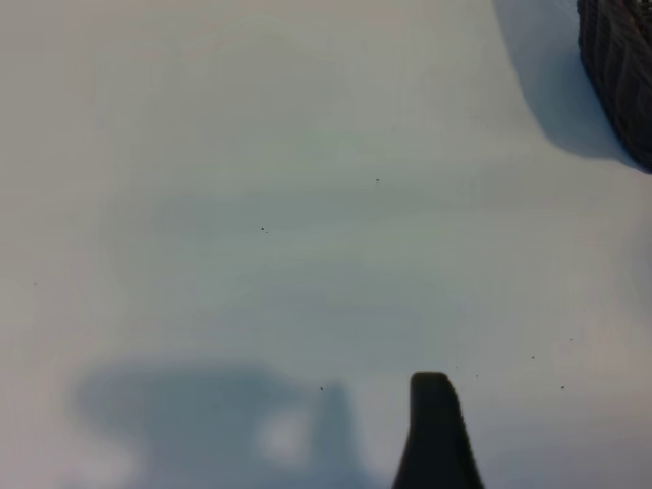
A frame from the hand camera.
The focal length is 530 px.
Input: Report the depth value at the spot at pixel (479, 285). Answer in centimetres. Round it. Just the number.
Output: 30
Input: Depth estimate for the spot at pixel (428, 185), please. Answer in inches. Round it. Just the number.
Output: 13
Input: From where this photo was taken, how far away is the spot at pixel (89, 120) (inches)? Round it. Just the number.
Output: 14
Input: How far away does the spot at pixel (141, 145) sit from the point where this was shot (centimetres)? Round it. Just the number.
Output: 35
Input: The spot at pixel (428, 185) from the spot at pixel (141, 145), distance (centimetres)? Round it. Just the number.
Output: 19
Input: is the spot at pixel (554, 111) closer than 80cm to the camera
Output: Yep
